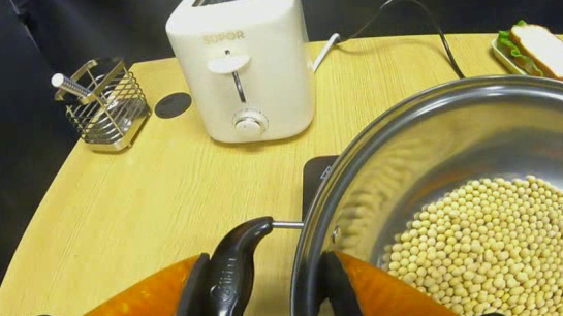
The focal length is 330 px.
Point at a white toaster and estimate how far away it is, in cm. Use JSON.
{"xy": [237, 30], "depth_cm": 24.4}
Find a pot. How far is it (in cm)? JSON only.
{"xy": [490, 126], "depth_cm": 18.5}
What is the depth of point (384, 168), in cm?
17.4
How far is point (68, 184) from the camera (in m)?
0.313
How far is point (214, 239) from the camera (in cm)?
24.9
